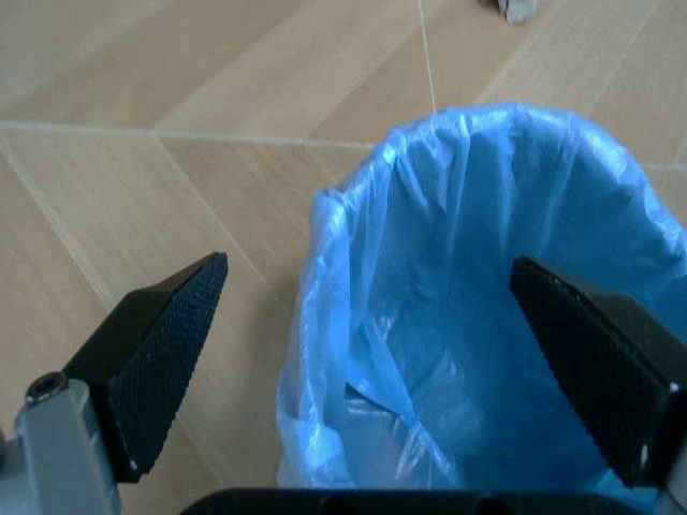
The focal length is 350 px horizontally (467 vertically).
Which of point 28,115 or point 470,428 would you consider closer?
point 470,428

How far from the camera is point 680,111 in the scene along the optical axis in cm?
58.6

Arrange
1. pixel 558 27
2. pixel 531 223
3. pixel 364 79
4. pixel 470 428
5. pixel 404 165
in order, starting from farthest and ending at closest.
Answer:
1. pixel 558 27
2. pixel 364 79
3. pixel 470 428
4. pixel 531 223
5. pixel 404 165

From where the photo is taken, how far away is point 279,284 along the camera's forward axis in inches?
16.18

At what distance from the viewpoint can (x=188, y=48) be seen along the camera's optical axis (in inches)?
19.72

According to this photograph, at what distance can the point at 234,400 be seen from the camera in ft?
1.203

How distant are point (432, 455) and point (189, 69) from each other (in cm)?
48.9

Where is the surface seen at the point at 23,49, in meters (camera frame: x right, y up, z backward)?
(-0.428, 0.214, -0.465)

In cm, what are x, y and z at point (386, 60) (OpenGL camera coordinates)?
(7.5, 23.5, -54.1)

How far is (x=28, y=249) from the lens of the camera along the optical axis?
386 mm

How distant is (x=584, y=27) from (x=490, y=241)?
1.885 ft

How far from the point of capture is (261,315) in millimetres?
397

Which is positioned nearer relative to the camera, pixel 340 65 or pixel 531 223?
pixel 531 223

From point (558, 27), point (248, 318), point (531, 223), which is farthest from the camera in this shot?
point (558, 27)

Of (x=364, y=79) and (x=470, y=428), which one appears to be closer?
(x=470, y=428)

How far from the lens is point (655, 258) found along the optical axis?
20.3 centimetres

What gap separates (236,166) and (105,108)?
18.5cm

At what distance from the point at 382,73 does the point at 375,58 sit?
0.025 metres

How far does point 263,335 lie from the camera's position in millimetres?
391

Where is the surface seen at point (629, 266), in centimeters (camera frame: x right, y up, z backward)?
(18.3, -0.3, -21.5)

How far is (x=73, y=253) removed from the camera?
392mm

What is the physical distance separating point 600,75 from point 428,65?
1.026 feet

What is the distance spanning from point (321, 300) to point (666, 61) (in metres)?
0.810
